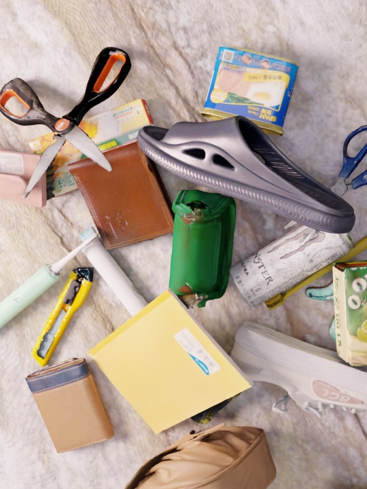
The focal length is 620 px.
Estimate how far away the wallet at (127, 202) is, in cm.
76.9
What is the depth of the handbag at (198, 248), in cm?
73.7
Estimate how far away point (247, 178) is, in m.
0.659
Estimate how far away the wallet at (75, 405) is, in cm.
83.0
